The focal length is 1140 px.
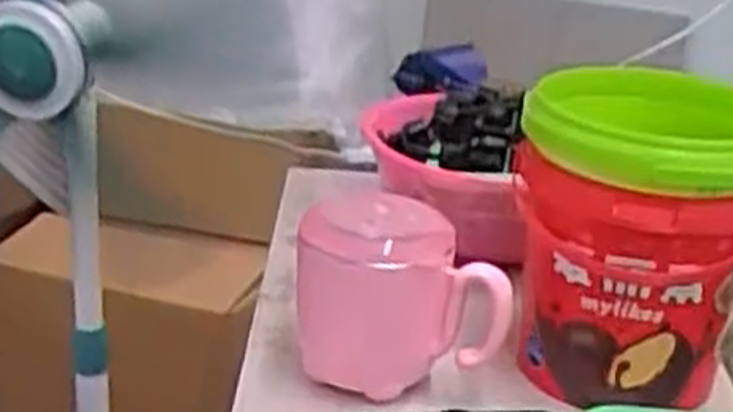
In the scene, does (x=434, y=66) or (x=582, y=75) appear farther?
(x=434, y=66)

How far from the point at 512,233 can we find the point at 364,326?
0.17 metres

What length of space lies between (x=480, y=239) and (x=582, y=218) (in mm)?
170

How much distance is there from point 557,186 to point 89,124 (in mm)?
676

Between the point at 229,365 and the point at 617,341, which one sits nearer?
the point at 617,341

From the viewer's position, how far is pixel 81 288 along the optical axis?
46.76 inches

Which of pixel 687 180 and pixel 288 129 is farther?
pixel 288 129

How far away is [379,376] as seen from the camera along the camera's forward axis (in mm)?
577

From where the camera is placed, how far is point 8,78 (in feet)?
3.42

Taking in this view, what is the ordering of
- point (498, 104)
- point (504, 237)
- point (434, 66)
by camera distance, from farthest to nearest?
point (434, 66) → point (498, 104) → point (504, 237)

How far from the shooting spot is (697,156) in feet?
1.70

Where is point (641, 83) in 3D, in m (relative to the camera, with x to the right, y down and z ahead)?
(0.147, -0.065, 0.609)

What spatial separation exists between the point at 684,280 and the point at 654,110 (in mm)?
124

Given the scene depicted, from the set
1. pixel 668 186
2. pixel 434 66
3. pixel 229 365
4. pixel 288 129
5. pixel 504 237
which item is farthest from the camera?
pixel 288 129

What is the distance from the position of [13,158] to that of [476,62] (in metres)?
1.52

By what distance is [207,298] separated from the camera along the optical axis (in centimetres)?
158.9

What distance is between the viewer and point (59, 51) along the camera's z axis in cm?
100.6

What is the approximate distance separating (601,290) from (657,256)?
0.111 feet

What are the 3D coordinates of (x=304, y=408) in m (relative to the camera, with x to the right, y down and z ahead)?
(-0.032, 0.103, 0.578)

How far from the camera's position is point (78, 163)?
1.12 m

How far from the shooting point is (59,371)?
1.75 meters

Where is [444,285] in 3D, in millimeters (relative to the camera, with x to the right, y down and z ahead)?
(38, 39, 559)

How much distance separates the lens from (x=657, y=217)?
1.735 ft
